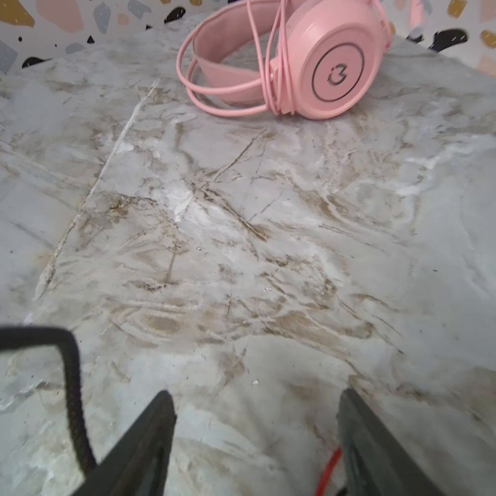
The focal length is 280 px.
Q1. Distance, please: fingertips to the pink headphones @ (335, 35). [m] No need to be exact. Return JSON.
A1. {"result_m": 0.27}

